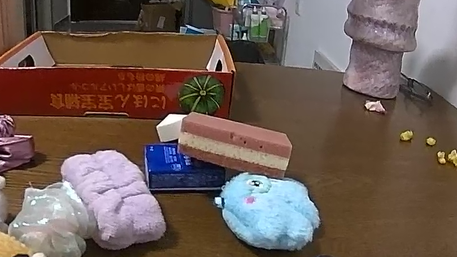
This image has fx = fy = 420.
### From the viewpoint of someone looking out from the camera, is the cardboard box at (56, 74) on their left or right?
Left.

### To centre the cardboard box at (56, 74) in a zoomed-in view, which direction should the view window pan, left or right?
Left.

